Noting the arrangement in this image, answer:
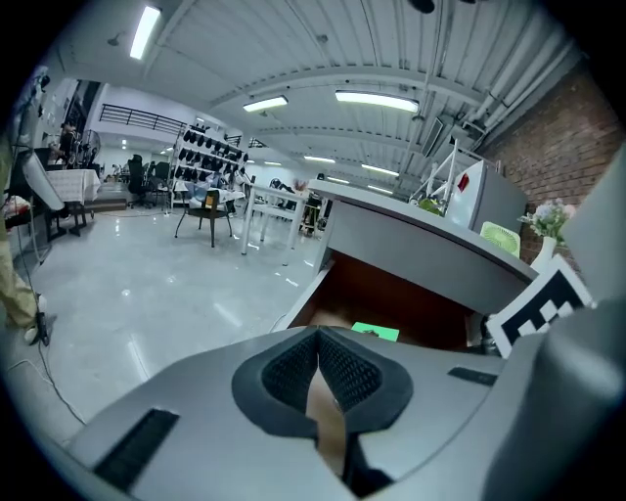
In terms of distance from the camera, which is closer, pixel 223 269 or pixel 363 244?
pixel 363 244

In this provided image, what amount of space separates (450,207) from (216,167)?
4.737m

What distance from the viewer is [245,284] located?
1123 mm

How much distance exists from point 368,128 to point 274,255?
11.358ft

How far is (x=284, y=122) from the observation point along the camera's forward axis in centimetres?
326.2

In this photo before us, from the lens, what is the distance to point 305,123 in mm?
3185

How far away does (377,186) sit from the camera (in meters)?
4.188

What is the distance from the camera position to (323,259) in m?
0.264

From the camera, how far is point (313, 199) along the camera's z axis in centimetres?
312.7

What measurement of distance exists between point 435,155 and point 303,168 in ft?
11.419

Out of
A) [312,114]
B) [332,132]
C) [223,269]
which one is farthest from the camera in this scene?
[332,132]

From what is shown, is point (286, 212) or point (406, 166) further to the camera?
point (406, 166)

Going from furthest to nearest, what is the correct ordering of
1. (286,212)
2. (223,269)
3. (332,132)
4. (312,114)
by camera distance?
(332,132), (312,114), (286,212), (223,269)

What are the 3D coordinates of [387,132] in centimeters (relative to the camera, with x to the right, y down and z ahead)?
(160.0, -268.7, 258.1)

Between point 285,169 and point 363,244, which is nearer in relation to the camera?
point 363,244

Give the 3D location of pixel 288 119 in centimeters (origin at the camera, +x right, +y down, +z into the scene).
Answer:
(-74.1, -351.9, 310.8)

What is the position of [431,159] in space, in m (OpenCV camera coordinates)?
(2.583, -2.076, 2.486)

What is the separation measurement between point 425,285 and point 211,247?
1.897 meters

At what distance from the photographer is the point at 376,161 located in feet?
12.677

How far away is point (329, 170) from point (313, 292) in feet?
16.084

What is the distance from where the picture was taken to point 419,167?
3.375 meters

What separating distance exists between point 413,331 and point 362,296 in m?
0.141

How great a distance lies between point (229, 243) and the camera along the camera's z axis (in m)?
1.762
